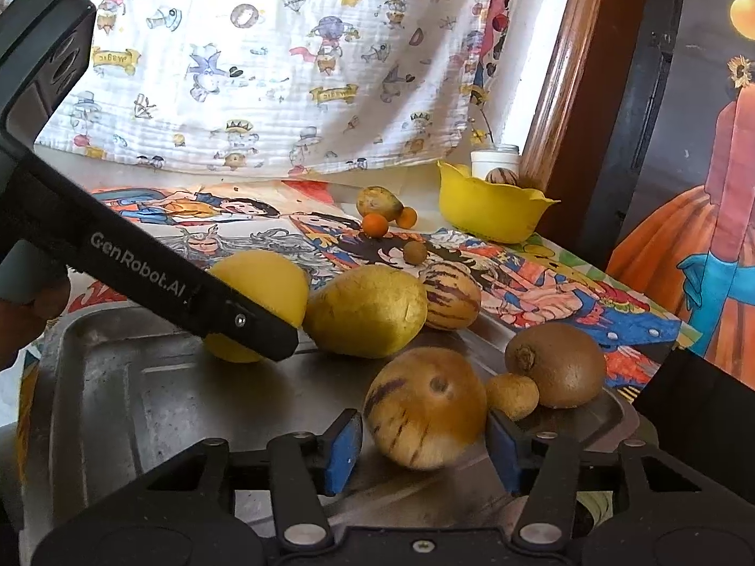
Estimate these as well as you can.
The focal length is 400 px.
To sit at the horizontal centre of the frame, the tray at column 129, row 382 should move right.
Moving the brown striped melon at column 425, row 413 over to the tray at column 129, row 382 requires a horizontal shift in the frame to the left.
